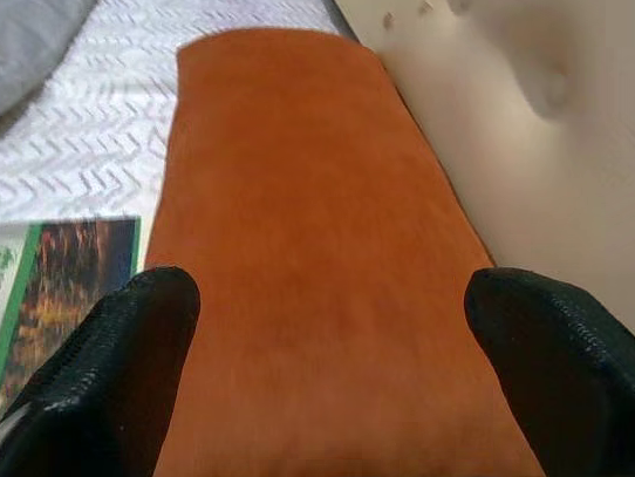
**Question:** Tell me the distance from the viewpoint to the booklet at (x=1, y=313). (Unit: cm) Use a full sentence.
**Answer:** Seen from the camera, the booklet at (x=1, y=313) lies at a depth of 32 centimetres.

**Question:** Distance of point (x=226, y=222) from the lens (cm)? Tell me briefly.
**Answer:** The distance from the camera to point (x=226, y=222) is 28 centimetres.

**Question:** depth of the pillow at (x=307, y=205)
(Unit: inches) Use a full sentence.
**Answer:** The pillow at (x=307, y=205) lies at roughly 11 inches from the camera.

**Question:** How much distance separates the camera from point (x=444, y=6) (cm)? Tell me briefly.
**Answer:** The distance from the camera to point (x=444, y=6) is 42 centimetres.

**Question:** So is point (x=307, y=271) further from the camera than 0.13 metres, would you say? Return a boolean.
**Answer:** true

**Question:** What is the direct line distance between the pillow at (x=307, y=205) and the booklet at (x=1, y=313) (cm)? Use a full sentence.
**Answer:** In the real scene, the pillow at (x=307, y=205) and the booklet at (x=1, y=313) are separated by 23 centimetres, point to point.

